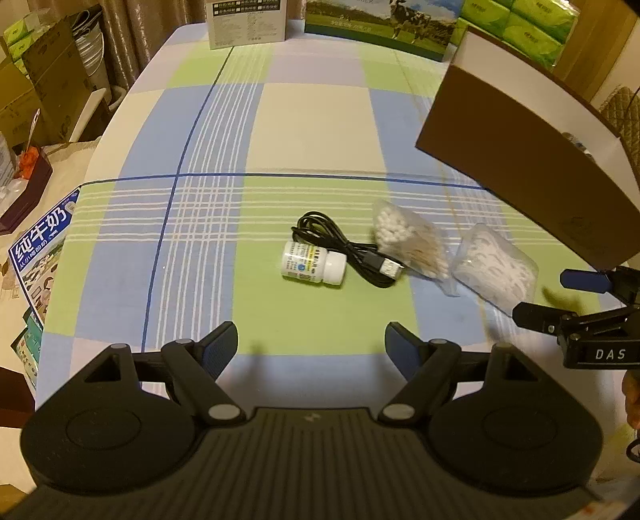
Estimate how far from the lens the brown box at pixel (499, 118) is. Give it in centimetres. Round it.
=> About 23 centimetres from the camera.
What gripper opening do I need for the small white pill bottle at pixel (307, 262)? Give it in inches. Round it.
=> Just about 1 inch.
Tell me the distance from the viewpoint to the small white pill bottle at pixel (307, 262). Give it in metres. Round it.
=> Close to 0.22 metres.
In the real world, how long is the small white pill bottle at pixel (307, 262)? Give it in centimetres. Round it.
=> 5 centimetres or so.
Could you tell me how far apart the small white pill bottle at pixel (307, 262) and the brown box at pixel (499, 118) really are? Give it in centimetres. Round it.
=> Roughly 24 centimetres in a straight line.
